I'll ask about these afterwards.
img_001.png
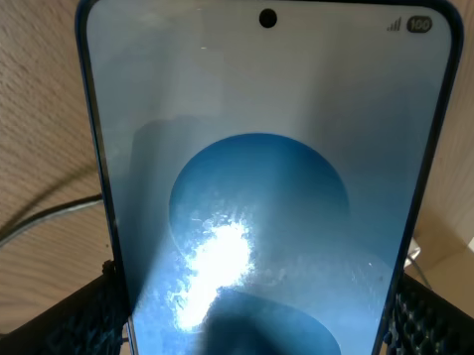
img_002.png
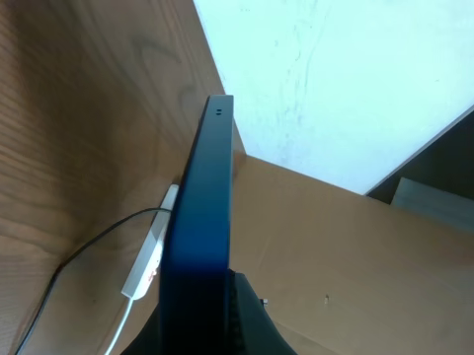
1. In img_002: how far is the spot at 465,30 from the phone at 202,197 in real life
approximately 35.0 centimeters
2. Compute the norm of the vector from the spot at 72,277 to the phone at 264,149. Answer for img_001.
approximately 21.1 centimeters
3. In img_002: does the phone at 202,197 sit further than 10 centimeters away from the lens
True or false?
false
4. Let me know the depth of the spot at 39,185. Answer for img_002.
approximately 27.7 centimeters
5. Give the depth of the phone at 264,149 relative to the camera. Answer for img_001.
approximately 7.2 centimeters
